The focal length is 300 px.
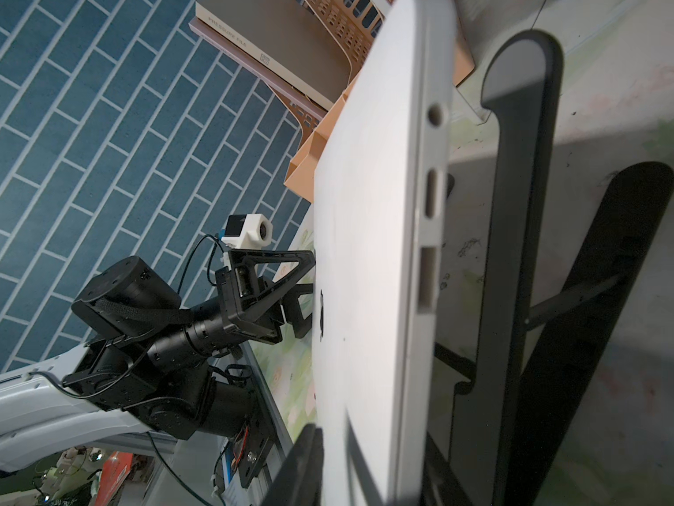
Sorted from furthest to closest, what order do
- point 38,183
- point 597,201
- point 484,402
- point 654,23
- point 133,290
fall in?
point 38,183 > point 133,290 > point 654,23 > point 597,201 > point 484,402

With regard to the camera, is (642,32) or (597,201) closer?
(597,201)

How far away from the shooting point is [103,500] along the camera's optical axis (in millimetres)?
705

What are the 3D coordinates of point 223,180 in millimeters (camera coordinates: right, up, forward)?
(-251, 149, 686)

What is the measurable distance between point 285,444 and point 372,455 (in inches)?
12.22

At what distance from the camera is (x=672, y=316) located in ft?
0.432

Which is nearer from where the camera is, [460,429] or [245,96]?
[460,429]

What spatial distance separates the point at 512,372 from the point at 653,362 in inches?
3.05

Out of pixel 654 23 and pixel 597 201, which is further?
pixel 654 23

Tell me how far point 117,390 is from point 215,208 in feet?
1.397

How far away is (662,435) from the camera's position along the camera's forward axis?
0.118 m

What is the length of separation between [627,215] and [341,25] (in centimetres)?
59.5

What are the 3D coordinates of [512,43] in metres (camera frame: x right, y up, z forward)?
(0.066, 0.072, 0.109)

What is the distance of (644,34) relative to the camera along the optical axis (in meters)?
0.212

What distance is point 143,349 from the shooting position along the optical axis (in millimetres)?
323

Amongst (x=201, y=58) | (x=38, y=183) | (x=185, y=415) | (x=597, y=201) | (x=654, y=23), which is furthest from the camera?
(x=201, y=58)

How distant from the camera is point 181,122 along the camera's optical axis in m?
0.637

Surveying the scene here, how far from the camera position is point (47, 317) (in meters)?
0.574

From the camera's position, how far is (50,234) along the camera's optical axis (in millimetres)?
567

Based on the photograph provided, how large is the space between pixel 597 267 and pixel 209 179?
26.90 inches

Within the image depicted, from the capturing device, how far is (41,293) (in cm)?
56.9

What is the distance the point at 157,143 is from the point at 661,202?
732mm

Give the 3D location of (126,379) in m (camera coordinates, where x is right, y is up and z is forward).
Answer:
(-0.220, -0.125, 0.322)
